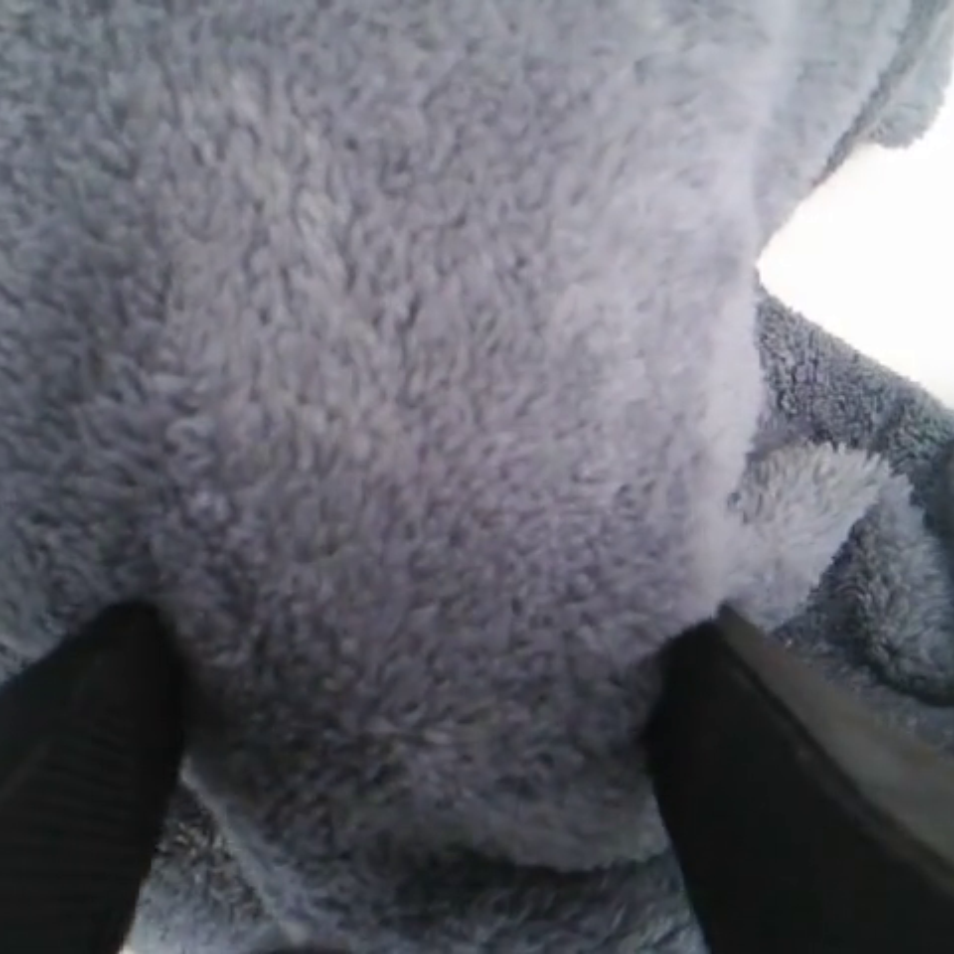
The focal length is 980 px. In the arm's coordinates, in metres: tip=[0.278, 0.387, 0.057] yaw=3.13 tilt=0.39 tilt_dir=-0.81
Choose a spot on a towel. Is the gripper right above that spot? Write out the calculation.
Towel: at (344, 332)
Spot straight below the gripper: (420, 712)
Gap right in the image ≈ -0.001 m
Gap up in the image ≈ 0.045 m
Image right, in the arm's axes = (cos(yaw), sin(yaw)) = (cos(3.13), sin(3.13)) = (-1.000, 0.012)
Image up, in the arm's axes = (-sin(yaw), cos(yaw)) = (-0.012, -1.000)
Move = gap right * image right + gap up * image up = -0.001 * (-1.000, 0.012) + 0.045 * (-0.012, -1.000) = (0.000, -0.045) m
Target = tip + move = (0.278, 0.387) + (0.000, -0.045) = (0.278, 0.342) m
Distance to move = sqrt(0.000^2 + (-0.045)^2) = 0.045 m
Lined up (within 0.02 m)? 0.045 >= 0.02, so no
